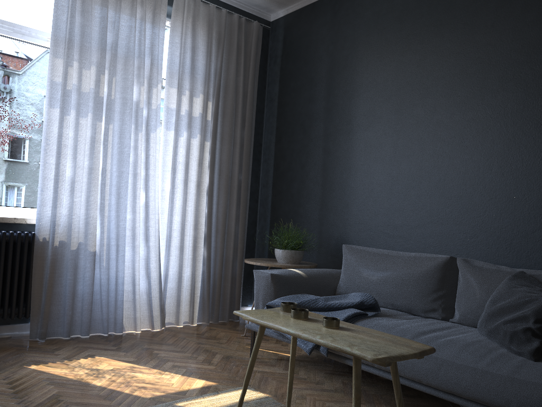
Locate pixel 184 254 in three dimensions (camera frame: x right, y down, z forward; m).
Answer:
(-0.73, 0.37, 3.94)

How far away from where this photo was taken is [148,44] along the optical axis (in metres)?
3.76

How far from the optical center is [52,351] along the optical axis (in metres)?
3.03

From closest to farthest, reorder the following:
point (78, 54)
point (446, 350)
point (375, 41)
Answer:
point (446, 350) → point (78, 54) → point (375, 41)

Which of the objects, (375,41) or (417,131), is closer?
(417,131)

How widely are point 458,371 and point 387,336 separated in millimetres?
593

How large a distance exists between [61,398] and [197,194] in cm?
209

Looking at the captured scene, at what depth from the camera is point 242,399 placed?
189 cm

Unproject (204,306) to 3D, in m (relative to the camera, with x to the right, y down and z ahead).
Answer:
(-0.58, 0.83, 4.11)

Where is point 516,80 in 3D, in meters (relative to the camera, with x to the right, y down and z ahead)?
(1.48, -0.79, 2.84)

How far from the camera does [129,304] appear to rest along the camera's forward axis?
364 centimetres

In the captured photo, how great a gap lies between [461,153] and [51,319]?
9.97 ft

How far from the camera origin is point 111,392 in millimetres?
2394

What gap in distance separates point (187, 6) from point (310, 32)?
113cm

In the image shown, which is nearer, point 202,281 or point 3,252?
point 3,252

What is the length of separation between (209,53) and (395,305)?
2.61 metres

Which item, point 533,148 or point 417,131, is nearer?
point 533,148

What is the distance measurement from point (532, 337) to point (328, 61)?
284cm

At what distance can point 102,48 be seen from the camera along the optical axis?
347 cm

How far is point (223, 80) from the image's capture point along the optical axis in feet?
13.8

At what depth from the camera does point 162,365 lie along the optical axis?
288 cm

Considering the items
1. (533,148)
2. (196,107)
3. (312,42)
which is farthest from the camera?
(312,42)

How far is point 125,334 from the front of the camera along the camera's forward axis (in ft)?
11.7
